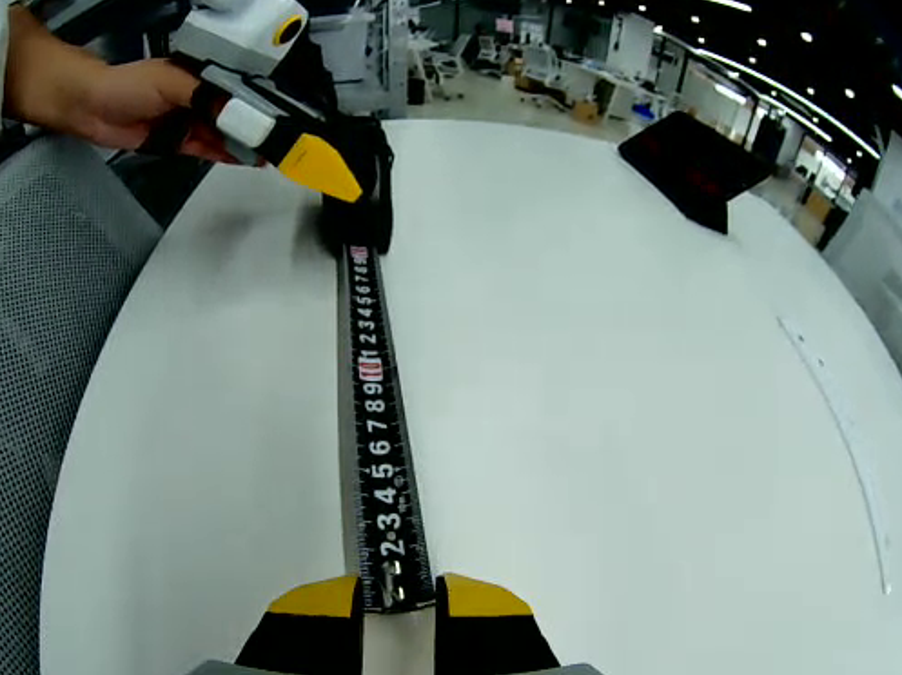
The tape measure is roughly 0.9 inches across.
